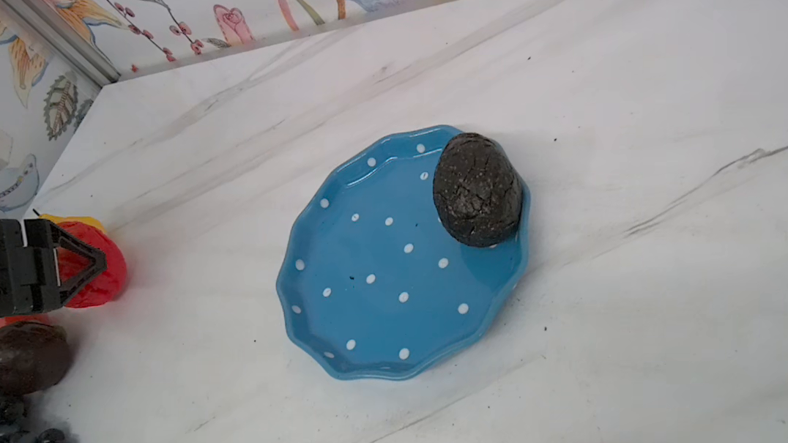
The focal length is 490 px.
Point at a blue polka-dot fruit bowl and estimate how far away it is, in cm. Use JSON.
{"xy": [384, 280], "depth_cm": 35.9}
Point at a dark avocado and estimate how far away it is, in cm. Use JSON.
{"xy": [476, 188], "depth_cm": 29.7}
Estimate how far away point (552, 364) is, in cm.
29.7
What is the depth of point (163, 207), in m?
0.525
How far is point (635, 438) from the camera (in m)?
0.263
